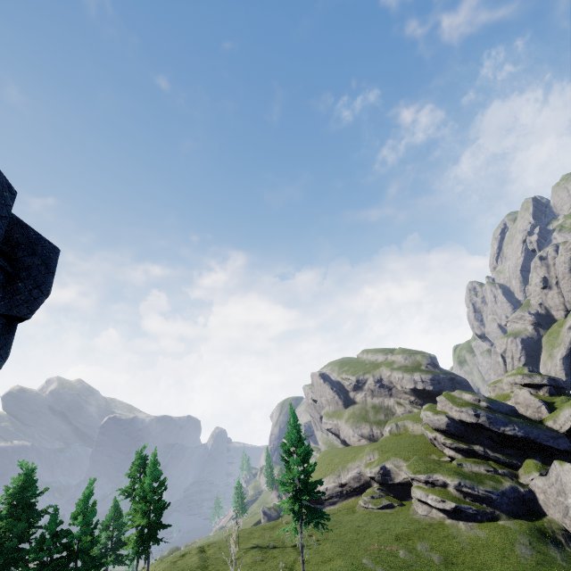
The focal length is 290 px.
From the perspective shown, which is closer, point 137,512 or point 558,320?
point 137,512

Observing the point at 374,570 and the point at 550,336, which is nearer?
the point at 374,570

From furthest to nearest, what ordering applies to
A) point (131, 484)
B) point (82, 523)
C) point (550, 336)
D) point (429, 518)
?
point (550, 336)
point (429, 518)
point (131, 484)
point (82, 523)

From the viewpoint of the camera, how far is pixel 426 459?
45.5 meters

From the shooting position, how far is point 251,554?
36.1m

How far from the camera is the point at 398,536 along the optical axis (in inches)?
1407

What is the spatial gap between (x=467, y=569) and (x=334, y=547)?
14185 millimetres

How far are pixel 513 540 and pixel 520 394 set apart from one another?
24.0 meters

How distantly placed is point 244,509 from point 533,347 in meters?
89.7

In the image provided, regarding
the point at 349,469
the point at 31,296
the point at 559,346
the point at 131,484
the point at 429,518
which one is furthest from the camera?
the point at 559,346

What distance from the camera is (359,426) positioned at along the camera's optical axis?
6981 cm

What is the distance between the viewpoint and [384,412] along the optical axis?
71.8 m

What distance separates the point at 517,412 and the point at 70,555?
6030cm

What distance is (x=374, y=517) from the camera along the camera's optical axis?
41625 mm

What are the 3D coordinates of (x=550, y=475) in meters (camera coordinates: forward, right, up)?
(37.19, 34.46, -24.69)

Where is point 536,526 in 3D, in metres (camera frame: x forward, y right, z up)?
(34.50, 30.35, -29.16)

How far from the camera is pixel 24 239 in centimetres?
611

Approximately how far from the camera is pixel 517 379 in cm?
5266

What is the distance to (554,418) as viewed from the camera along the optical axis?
43.4 meters

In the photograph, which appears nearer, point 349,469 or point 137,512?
point 137,512

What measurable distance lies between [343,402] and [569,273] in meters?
71.7

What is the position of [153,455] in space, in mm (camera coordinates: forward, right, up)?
(33969, -15657, -20222)

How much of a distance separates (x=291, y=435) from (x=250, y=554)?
65.6ft
